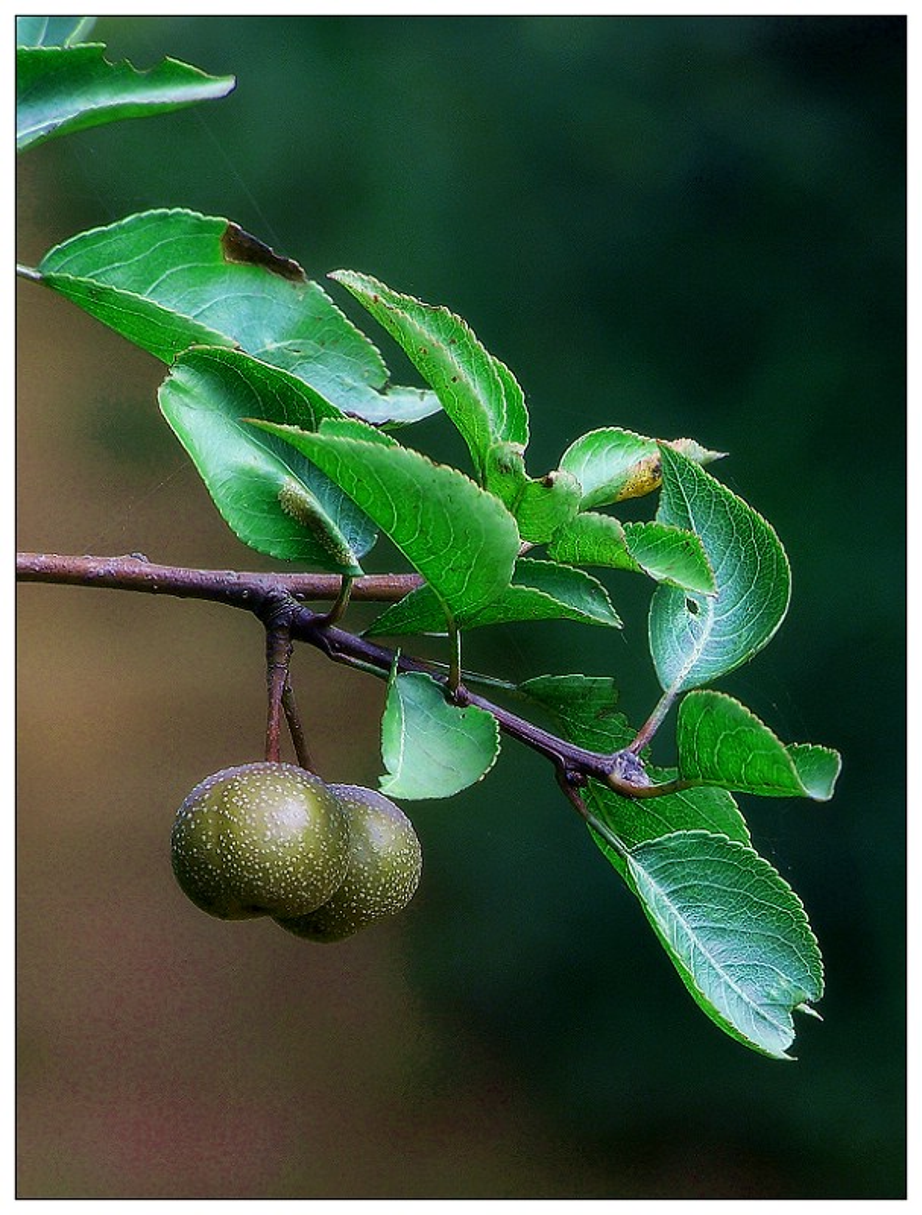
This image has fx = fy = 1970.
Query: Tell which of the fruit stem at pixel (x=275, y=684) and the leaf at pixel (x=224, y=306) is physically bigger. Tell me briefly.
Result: The leaf is bigger in reality.
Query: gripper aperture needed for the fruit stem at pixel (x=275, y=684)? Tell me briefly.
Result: About 0.003 m across.
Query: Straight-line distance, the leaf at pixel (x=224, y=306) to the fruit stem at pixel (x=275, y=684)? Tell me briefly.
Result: It's about 0.057 m.
